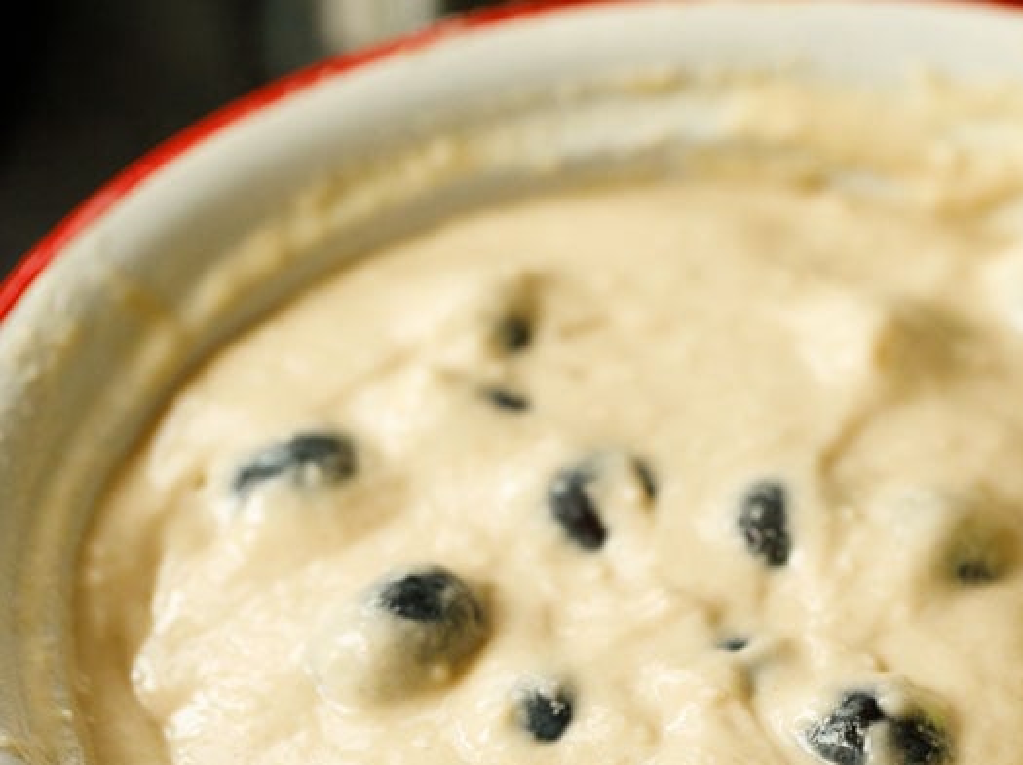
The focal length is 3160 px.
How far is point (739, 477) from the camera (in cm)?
31.3
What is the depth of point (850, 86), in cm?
36.4
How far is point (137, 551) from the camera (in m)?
0.32
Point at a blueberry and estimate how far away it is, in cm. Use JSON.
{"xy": [400, 637], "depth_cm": 29.5}
